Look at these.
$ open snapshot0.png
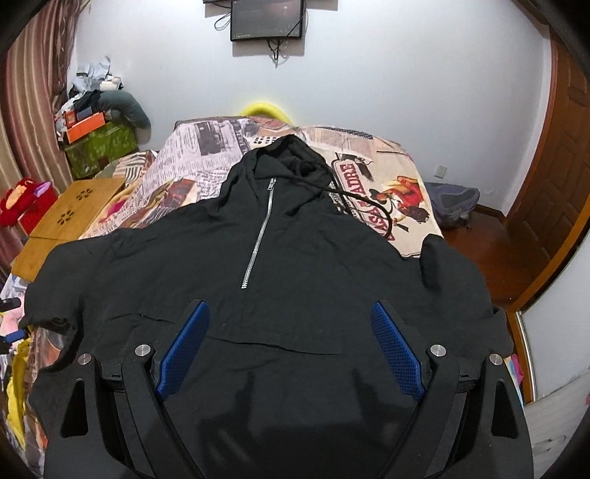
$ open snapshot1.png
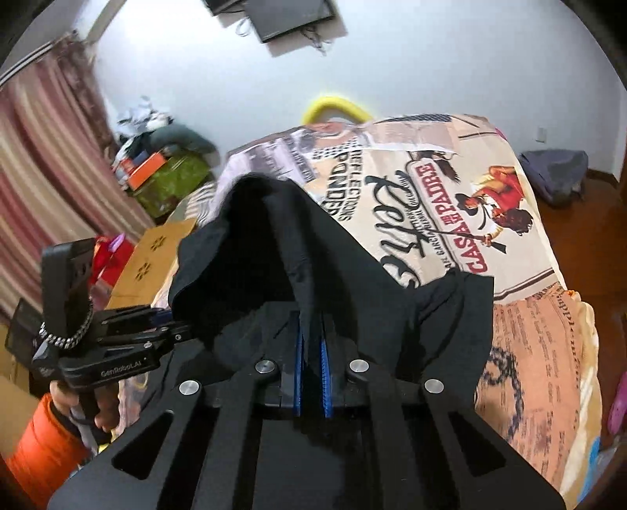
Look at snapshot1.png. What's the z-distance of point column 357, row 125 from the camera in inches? 20.6 in from the camera.
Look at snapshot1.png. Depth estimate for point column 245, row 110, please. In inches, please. 49.1 in, roughly.
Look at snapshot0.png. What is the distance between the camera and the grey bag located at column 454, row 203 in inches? Looks like 43.6 in.
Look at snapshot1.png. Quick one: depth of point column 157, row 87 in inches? Roughly 45.0 in from the viewpoint.
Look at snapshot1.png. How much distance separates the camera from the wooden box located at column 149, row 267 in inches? 28.9 in.
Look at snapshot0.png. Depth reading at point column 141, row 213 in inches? Point column 141, row 213 sits about 16.9 in away.
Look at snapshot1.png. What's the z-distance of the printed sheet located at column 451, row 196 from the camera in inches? The depth is 14.8 in.
